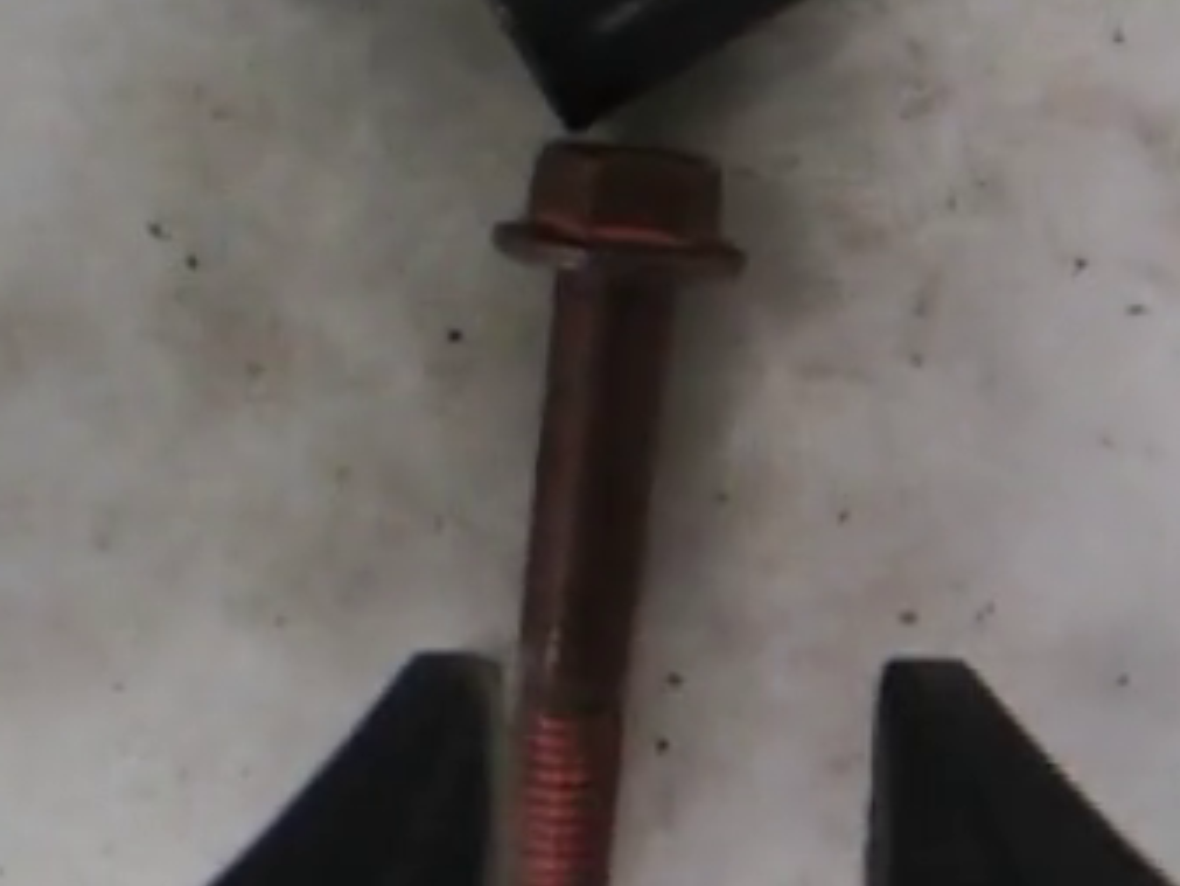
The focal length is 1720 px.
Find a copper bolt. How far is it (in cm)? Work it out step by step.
Location: (590, 611)
Opposite edges: (611, 864), (619, 146)
Span in the image = √((619 − 611)² + (864 − 146)²) = 718 px
True span ≈ 6.2 cm
Depth = focal length × true span / span in the image = 1720 × 6.2 / 718 = 14.9 cm
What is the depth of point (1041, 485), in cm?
15.0
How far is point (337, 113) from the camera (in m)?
0.144
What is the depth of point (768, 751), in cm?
15.0
